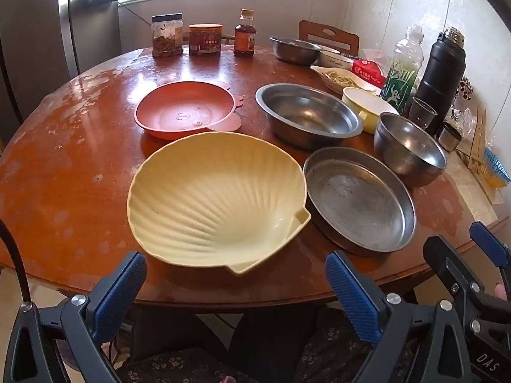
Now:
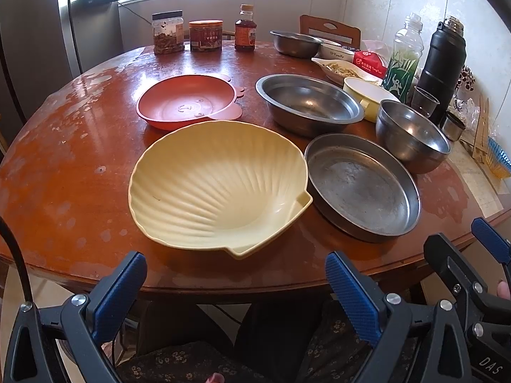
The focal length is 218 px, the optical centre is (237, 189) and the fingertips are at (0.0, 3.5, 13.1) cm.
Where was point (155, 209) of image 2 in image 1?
[154, 223]
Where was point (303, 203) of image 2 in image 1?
[302, 220]
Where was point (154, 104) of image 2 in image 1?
[152, 111]
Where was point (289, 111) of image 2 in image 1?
[288, 124]
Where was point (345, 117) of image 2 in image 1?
[344, 130]
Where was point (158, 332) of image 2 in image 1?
[158, 339]
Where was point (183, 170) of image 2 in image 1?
[182, 182]
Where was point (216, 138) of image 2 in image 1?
[215, 150]
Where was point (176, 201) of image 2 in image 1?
[174, 215]
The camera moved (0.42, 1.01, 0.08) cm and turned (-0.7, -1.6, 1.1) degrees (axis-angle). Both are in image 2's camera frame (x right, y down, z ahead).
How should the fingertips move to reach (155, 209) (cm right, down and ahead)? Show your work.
Same point in image 1: (154, 223)
Lens distortion: too large to triangulate
Estimated depth ≈ 16.3 cm
Right of the camera ≈ -6.5 cm
Down from the camera ≈ 1.6 cm
From the fingertips = (right, down, depth) - fingertips = (-6.5, 1.6, 16.3) - (0.0, 3.5, 13.1) = (-6.5, -1.9, 3.2) cm
Would closing now pinch that exact spot? no
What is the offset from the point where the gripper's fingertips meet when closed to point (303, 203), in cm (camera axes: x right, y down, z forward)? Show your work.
Same point in image 1: (302, 220)
Lens distortion: small
With the camera's turn undone = (302, 220) rotated by (0.7, 1.6, -1.1) degrees = (309, 216)
Shift in y = 216 - 203 = 13 px
Pixels from centre = 216 - 189 = 27 px
Depth = (focal length × move down - pixels from centre × move ahead) / shift = (218 × 1.01 - 27 × 0.08) / 13 = (220.18 - 2.16) / 13 = 218.02 / 13 = 16.8 cm
Right of the camera ≈ 5.3 cm
Down from the camera ≈ 1.1 cm
From the fingertips = (right, down, depth) - fingertips = (5.3, 1.1, 16.8) - (0.0, 3.5, 13.1) = (5.3, -2.4, 3.7) cm
Would closing now pinch that exact spot? no
